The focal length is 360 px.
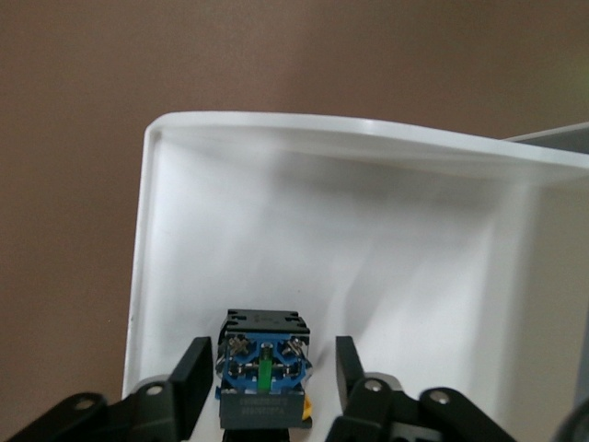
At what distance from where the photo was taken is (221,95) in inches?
13.72

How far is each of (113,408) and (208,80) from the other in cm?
30.7

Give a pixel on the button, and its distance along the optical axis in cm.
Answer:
(264, 381), 13.6 cm

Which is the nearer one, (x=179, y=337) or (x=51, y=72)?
(x=179, y=337)

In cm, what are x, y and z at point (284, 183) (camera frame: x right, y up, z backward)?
(-0.5, 1.7, -15.4)

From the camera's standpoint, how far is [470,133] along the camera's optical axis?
1.326ft

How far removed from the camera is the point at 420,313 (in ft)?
0.58

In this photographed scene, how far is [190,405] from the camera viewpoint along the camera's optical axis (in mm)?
126

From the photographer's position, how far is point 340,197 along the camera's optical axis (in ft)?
0.53

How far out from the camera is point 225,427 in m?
0.14

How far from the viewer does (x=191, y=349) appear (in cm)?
14.3

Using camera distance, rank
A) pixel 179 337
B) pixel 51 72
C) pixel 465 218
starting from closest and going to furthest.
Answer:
pixel 179 337
pixel 465 218
pixel 51 72

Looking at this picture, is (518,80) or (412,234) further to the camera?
(518,80)

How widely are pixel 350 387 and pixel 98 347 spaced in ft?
1.02

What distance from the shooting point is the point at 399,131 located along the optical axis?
0.10m

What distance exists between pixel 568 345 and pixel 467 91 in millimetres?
330

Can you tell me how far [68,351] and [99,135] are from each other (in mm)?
206

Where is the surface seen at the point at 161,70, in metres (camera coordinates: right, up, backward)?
(-0.128, 0.144, -0.336)

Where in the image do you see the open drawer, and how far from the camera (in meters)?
(277,231), 0.157 meters
